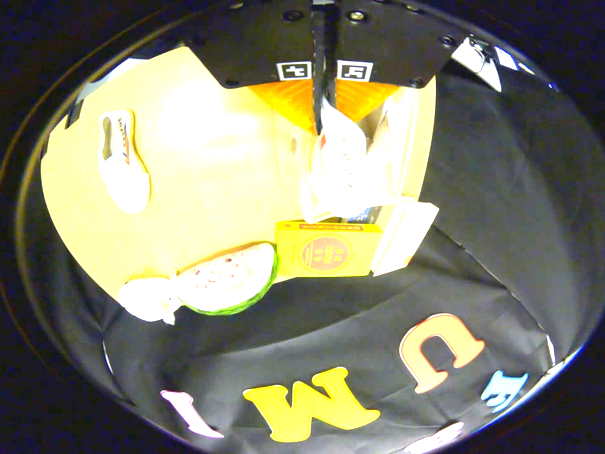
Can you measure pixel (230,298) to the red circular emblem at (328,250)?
275 mm

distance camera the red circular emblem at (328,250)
510 mm

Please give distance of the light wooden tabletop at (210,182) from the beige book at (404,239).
530 mm

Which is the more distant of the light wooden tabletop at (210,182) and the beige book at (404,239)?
the beige book

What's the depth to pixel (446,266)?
719 mm

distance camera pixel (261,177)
416 mm

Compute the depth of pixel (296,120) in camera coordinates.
116 mm

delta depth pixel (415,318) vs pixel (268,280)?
115 mm

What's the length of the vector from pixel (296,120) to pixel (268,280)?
422 mm

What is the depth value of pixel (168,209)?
377 mm

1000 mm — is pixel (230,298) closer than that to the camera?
yes

